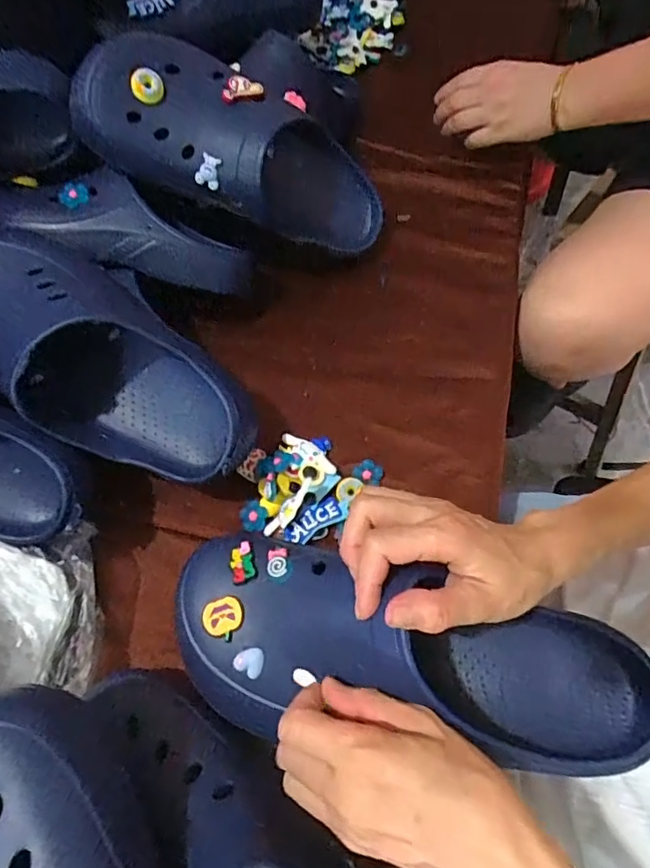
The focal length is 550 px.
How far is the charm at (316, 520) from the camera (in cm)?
42.6
